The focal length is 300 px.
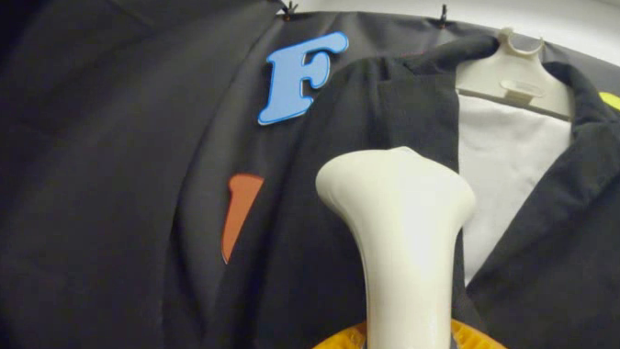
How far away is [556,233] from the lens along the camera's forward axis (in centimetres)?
15.5

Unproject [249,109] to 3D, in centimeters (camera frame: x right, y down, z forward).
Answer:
(-18.5, -21.0, 82.5)

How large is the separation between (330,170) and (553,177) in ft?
0.570

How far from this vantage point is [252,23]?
0.856 meters

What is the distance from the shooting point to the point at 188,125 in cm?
75.4

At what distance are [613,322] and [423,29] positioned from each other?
981mm

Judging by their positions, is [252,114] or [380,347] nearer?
[380,347]

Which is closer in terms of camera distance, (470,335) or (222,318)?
(470,335)

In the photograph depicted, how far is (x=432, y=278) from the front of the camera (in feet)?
0.341

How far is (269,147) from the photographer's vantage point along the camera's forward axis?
0.731m

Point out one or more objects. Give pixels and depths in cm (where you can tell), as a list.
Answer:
- white shirt (507, 171): 19.8 cm
- garment steamer (401, 253): 11.1 cm
- black jacket (580, 253): 14.3 cm
- pale hanger (518, 81)

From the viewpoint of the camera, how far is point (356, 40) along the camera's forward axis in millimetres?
841

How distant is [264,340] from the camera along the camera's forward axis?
0.209 metres

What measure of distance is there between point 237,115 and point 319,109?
571 millimetres

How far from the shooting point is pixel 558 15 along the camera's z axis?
2.808ft

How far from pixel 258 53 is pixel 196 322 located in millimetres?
906

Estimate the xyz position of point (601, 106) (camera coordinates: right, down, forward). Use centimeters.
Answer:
(26.9, -9.0, 17.6)

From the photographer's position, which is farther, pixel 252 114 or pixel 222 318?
pixel 252 114
